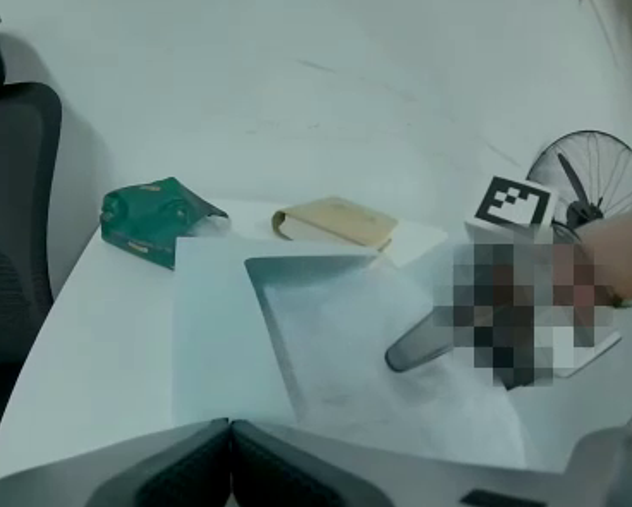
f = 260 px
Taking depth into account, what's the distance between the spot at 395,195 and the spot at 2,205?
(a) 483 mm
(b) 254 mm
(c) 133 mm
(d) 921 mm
d
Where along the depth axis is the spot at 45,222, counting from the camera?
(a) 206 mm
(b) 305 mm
b
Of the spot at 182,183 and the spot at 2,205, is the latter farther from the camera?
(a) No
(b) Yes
a
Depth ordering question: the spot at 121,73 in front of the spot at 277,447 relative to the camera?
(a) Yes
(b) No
b
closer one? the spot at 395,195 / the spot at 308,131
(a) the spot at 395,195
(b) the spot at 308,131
b
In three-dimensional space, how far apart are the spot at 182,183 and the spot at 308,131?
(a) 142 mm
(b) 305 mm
b
